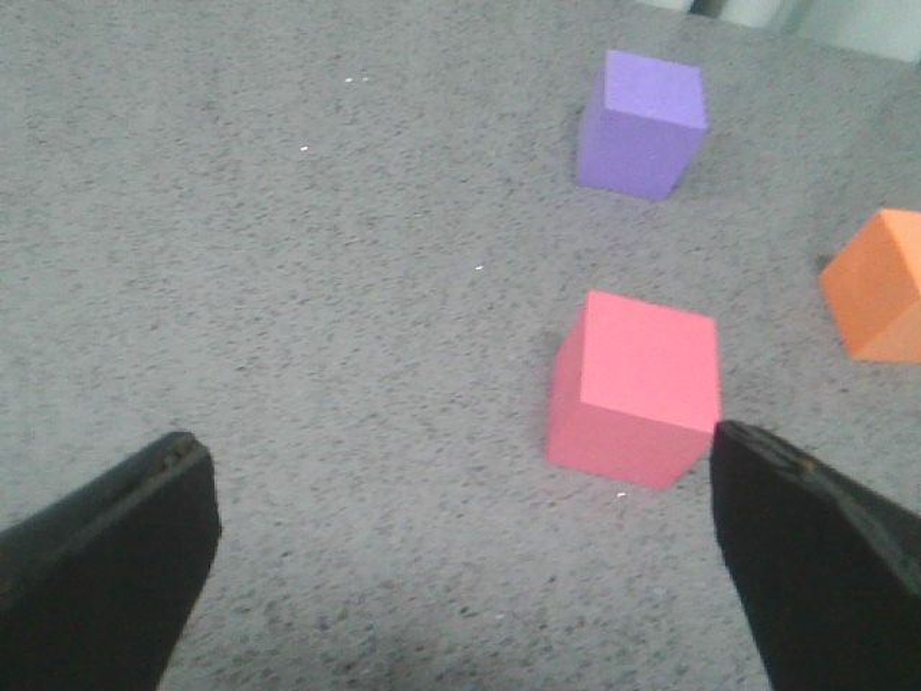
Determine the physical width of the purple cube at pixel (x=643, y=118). 2.9 in.
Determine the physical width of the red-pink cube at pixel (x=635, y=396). 3.1 in.
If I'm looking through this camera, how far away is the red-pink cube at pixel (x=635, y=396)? 11.4 in.
